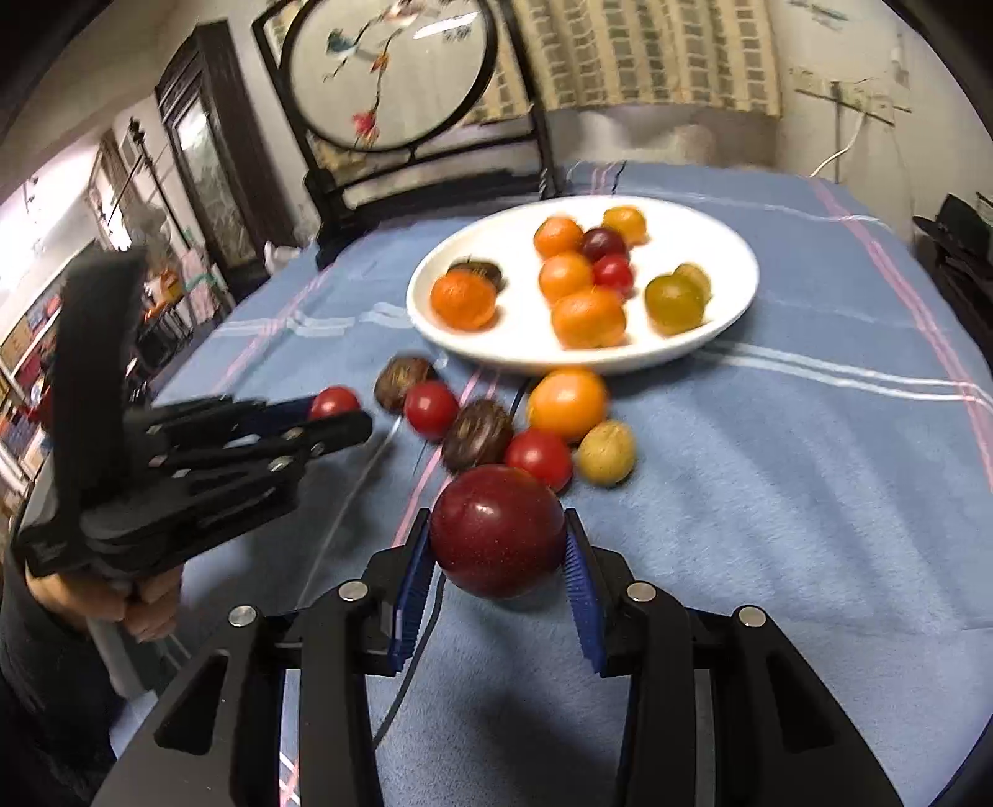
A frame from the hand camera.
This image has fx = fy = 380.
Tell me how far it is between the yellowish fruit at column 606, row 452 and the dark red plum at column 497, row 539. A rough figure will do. 8 cm
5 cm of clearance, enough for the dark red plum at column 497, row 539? Yep
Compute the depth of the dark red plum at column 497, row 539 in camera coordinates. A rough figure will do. 10 cm
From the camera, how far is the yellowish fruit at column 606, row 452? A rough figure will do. 15 cm
